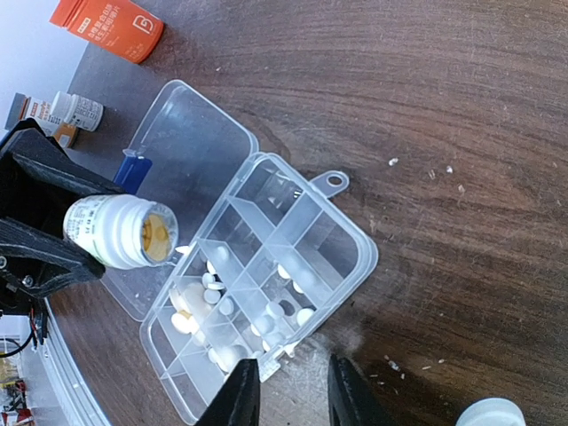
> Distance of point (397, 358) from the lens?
3.7 in
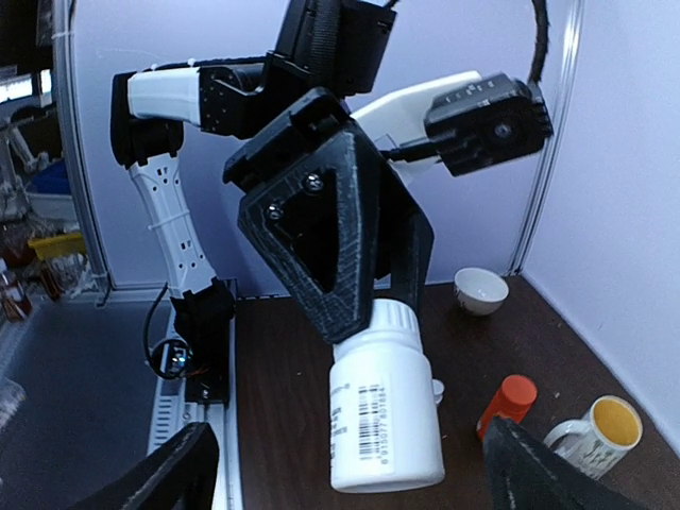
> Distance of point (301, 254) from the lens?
6.1 in
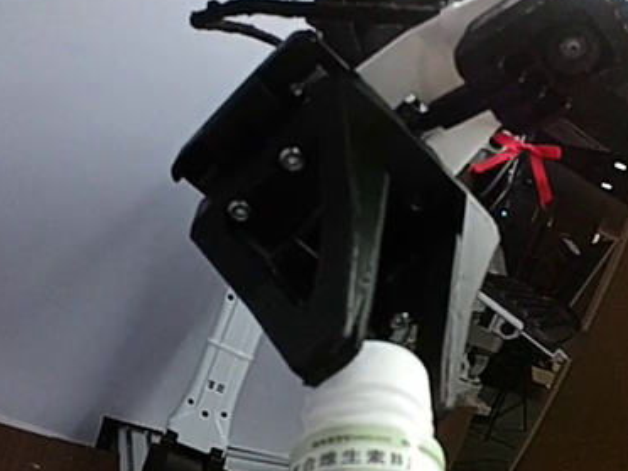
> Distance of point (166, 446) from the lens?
19.9 in
